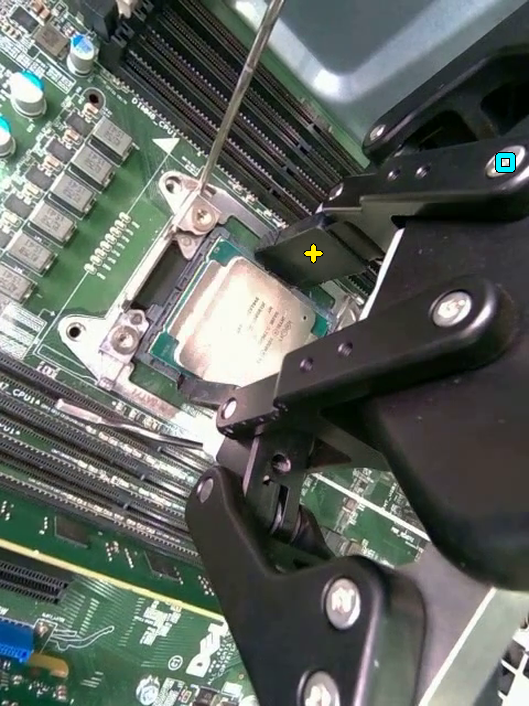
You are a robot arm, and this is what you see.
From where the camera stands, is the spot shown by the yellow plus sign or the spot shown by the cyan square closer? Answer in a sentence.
Measured from the camera, the closer of the spot shown by the yellow plus sign and the spot shown by the cyan square is the spot shown by the cyan square.
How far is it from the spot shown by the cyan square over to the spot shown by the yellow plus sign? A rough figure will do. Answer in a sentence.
From the spot shown by the cyan square to the spot shown by the yellow plus sign it is 7 cm.
